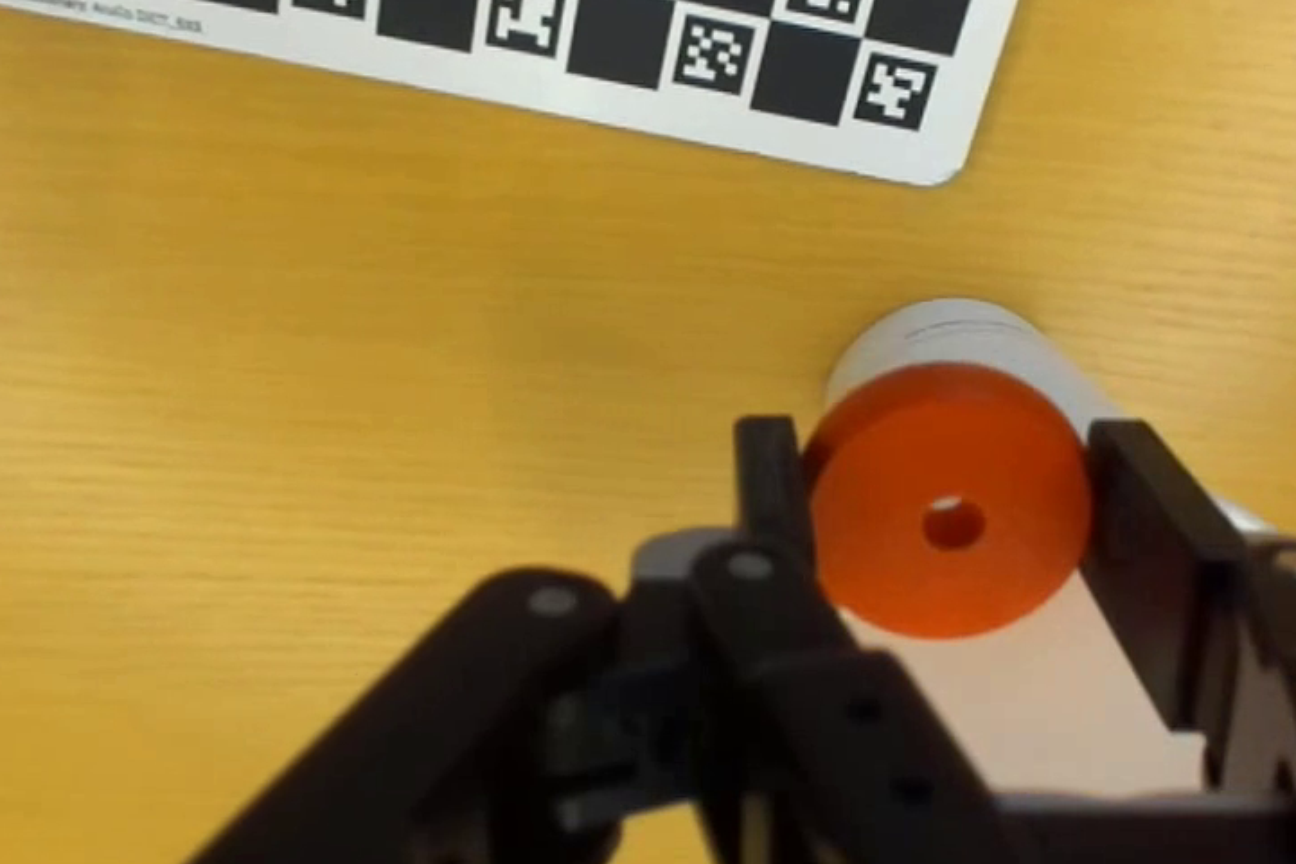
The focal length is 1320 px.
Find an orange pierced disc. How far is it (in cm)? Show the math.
Pixel: (946, 466)
Endpoints: (934, 365), (966, 634)
Span in pixels = sqrt((966 - 934)^2 + (634 - 365)^2) = 271 px
True span: about 3.6 cm
Distance from the camera = focal length * true span / span in pixels = 1320 * 3.6 / 271 = 17.5 cm
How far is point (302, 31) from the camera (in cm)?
27.5
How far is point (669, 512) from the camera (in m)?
0.336
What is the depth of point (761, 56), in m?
0.280
